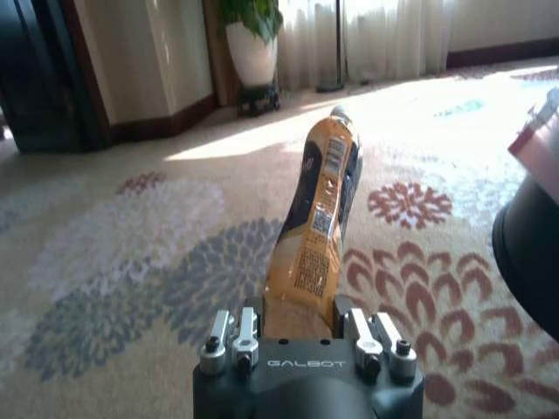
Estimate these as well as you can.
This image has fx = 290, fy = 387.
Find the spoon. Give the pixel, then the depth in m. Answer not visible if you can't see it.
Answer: not visible
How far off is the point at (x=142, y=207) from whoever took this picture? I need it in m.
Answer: 0.968 meters
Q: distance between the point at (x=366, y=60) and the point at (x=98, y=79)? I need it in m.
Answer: 1.804 meters
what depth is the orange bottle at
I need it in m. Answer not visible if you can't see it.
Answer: 0.220 meters
